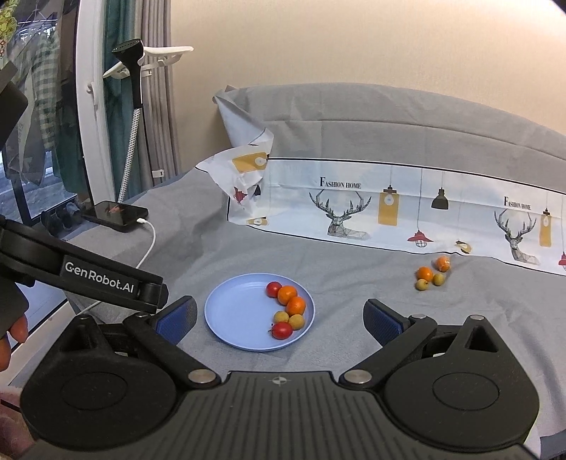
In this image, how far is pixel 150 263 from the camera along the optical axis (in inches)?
18.25

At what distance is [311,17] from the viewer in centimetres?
71.1

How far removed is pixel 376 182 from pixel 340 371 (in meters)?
0.572

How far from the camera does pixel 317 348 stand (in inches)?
15.74

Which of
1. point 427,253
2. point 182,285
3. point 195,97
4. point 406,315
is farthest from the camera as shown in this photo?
point 195,97

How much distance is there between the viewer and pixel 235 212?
0.776 meters

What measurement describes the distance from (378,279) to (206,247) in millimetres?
416

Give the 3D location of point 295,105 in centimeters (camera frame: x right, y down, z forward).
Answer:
(4.5, -41.3, 76.2)

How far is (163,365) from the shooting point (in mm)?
62

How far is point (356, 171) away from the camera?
0.760m

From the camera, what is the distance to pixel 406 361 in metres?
0.065

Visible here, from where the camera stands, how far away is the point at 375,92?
2.221 ft

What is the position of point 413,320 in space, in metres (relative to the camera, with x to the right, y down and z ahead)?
(0.050, 0.031, 0.087)

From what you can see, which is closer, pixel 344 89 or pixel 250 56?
pixel 344 89

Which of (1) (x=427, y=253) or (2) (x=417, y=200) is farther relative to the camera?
(2) (x=417, y=200)

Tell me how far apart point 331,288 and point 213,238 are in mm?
326

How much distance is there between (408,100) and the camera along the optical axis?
0.649m

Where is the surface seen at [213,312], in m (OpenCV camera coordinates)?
(-0.124, 0.139, 0.461)

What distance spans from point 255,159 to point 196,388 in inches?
31.20

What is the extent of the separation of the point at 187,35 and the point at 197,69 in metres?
0.195

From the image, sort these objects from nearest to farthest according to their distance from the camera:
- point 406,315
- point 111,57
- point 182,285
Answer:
point 406,315 → point 182,285 → point 111,57

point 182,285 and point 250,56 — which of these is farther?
point 250,56

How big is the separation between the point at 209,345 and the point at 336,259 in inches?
14.32
